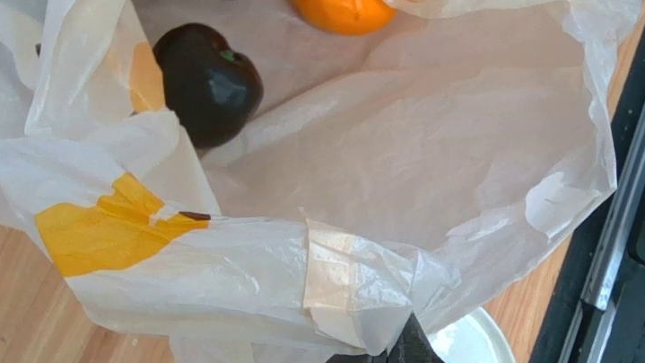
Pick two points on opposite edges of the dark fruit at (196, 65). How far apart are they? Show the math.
Physical size ~ 6.2 cm
Edges: (172, 29), (240, 130)
Size in pixels = sqrt((240 - 172)**2 + (130 - 29)**2) = 122 px
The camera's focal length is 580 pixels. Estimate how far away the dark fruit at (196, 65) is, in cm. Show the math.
Distance from the camera = focal length * physical size / size in pixels = 580 * 6.2 / 122 = 29.5 cm
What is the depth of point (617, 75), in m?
0.483
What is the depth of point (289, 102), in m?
0.359
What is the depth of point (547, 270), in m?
0.437
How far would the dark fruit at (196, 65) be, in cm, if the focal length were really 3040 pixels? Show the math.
Distance from the camera = focal length * physical size / size in pixels = 3040 * 6.2 / 122 = 154.5 cm
